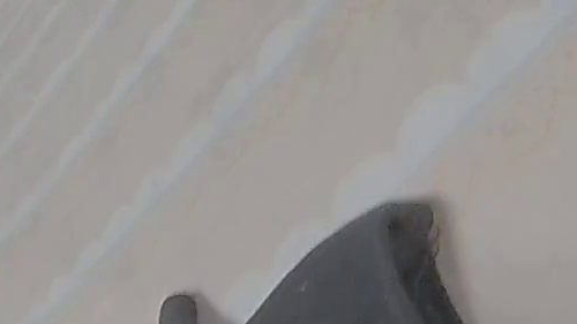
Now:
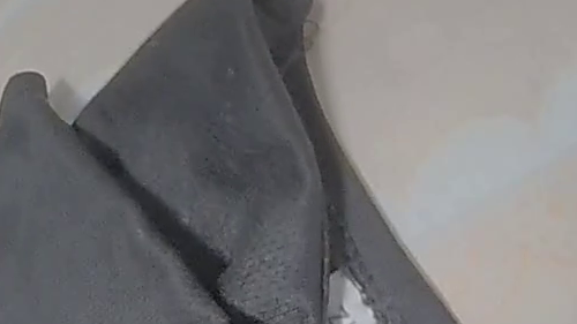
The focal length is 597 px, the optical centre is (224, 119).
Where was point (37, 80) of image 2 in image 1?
[187, 303]
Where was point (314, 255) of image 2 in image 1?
out of view
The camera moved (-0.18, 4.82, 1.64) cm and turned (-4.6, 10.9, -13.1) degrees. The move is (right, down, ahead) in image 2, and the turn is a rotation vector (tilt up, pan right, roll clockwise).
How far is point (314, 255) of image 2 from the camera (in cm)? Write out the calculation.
Match in image 1: out of view, so can't triangulate
Depth ≈ 10.9 cm
